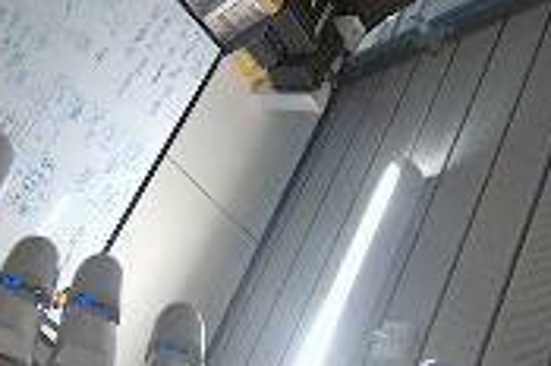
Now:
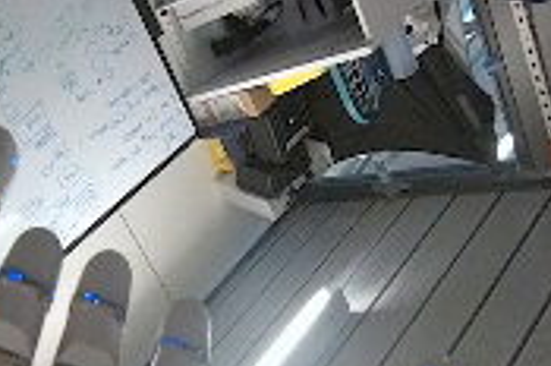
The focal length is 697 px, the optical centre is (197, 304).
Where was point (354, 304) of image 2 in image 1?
[426, 169]
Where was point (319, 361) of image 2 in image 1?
[405, 237]
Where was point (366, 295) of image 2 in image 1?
[437, 155]
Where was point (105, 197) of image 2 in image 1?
[150, 146]
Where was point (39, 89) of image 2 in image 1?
[58, 62]
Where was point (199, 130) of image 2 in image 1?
[224, 47]
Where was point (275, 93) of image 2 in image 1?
out of view
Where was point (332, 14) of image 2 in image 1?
out of view
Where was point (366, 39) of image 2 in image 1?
out of view
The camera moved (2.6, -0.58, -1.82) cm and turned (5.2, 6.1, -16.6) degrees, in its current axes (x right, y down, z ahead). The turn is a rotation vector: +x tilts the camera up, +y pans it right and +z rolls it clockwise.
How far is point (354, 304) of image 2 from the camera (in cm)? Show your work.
In image 1: (426, 169)
Lens distortion: small, but non-square pixels can throw off triangulation
Estimated depth ≈ 260.0 cm
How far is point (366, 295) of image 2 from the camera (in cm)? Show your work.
In image 1: (437, 155)
Lens distortion: small, but non-square pixels can throw off triangulation
Estimated depth ≈ 259.9 cm
